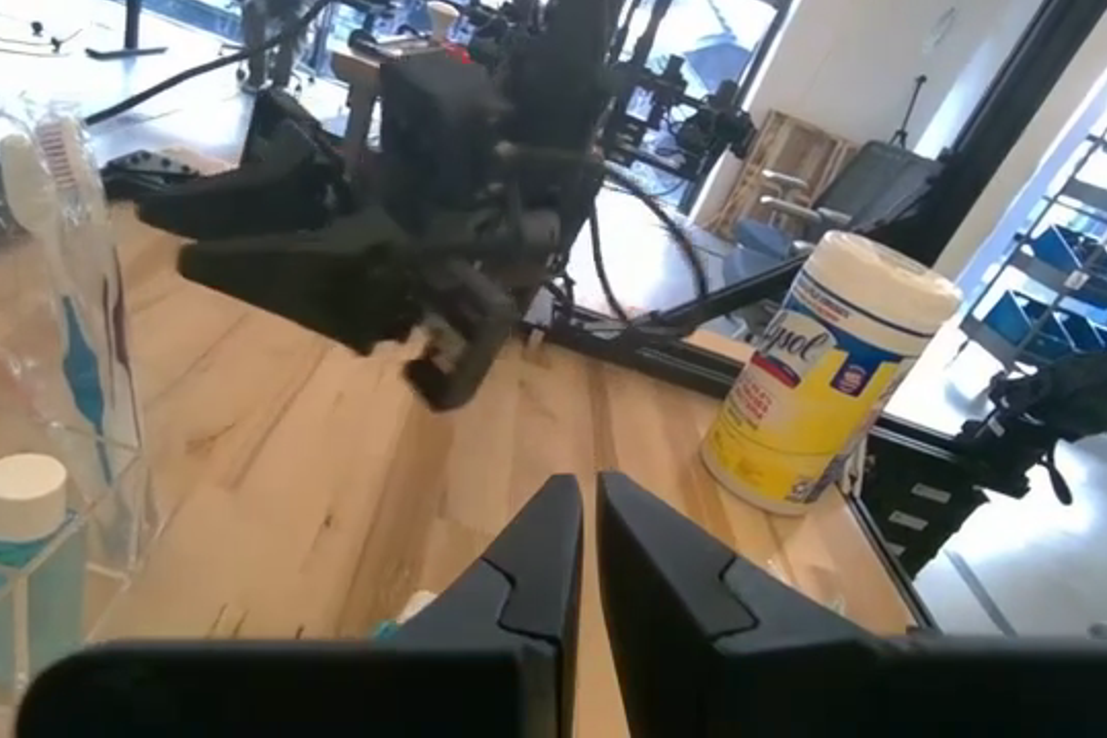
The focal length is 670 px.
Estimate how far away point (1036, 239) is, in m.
4.185
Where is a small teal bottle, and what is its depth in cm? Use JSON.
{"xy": [23, 521], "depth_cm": 21.3}
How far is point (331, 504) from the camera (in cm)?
38.8
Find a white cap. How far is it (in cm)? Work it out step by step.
Location: (23, 480)
Endpoints: (23, 455), (23, 541)
Apparent size = 541 - 455 = 86 px
Physical size ≈ 2.9 cm
Distance from the camera = focal length * physical size / apparent size = 670 * 2.9 / 86 = 22.6 cm
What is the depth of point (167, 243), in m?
0.581
